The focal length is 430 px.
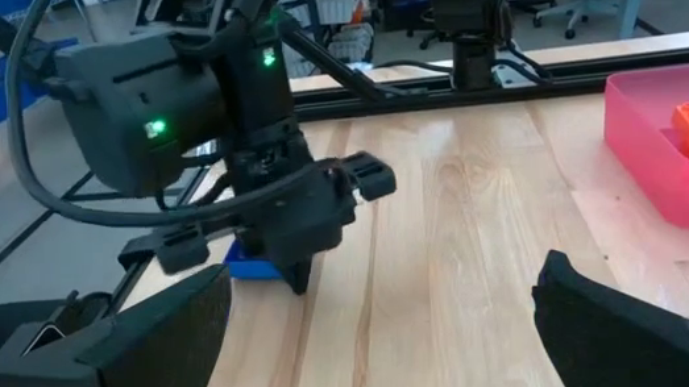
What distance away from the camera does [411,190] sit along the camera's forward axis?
44.6 centimetres

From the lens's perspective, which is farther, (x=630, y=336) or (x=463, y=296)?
(x=463, y=296)

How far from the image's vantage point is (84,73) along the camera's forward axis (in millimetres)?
189

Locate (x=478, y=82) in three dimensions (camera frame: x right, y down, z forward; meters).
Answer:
(0.178, -0.147, 0.571)

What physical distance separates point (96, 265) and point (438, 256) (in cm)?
184.5

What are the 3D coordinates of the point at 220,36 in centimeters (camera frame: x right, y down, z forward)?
(-6.3, -8.0, 21.7)

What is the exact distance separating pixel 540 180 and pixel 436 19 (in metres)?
0.244

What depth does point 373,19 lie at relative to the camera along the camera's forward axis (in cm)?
348.1

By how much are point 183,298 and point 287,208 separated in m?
0.166

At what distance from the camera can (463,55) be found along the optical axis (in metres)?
0.562

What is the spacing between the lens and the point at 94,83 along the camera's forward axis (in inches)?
7.44

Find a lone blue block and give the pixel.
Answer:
(253,265)

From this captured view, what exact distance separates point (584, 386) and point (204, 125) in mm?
205

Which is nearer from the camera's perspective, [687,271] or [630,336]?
[630,336]

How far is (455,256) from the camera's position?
0.361 metres

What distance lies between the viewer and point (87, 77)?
7.44 inches

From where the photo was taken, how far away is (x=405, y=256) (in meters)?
0.371

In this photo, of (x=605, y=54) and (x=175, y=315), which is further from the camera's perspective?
(x=605, y=54)
